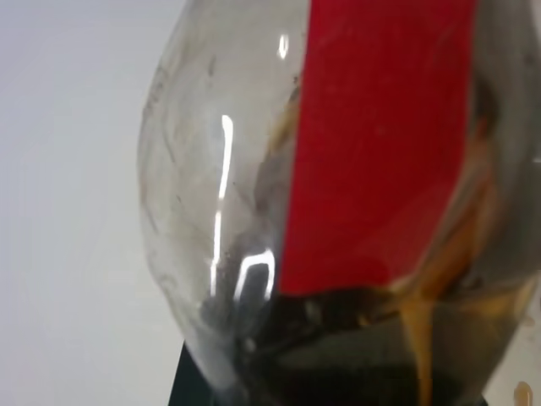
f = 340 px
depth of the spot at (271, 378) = 65 mm
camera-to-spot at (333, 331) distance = 66 mm
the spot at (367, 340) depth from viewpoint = 66 mm
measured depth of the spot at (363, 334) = 66 mm
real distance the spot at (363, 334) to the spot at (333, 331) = 6 mm
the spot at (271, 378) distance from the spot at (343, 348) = 15 mm
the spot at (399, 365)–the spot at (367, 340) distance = 8 mm
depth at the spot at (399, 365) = 66 mm
